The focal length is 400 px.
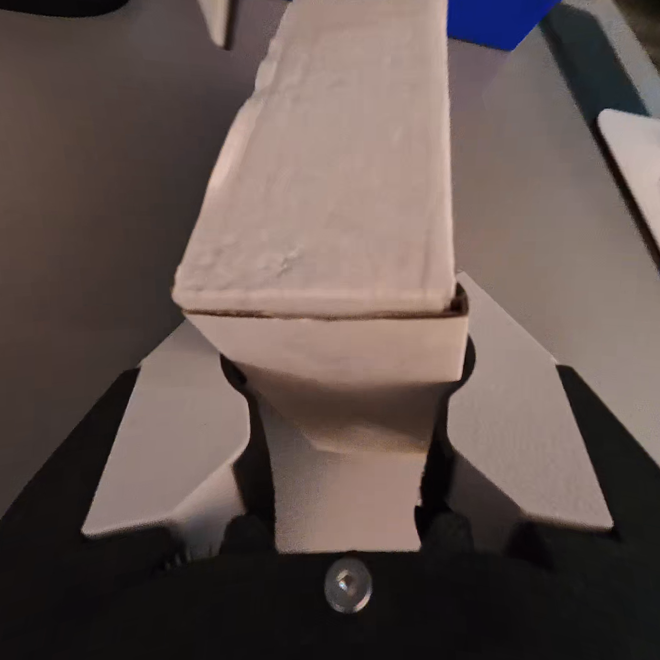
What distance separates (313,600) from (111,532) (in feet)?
0.11

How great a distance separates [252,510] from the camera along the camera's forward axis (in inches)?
3.20

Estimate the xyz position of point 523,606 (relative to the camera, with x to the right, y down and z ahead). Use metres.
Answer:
(0.023, 0.033, 0.049)

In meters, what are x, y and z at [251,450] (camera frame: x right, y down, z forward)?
(-0.014, 0.021, 0.075)

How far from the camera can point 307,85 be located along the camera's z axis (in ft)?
0.31

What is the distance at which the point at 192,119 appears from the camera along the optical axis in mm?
215

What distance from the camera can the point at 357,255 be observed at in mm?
69

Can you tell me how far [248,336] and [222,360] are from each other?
0.69 inches

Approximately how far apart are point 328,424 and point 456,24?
1.147 ft

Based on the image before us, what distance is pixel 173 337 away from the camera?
10.2 centimetres

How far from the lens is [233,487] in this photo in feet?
0.24

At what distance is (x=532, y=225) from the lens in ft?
0.90

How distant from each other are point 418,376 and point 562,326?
211 millimetres

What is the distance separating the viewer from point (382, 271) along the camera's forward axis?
6.6 centimetres

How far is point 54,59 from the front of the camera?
201mm

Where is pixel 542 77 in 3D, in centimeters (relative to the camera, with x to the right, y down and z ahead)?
(19.9, -23.6, 34.8)
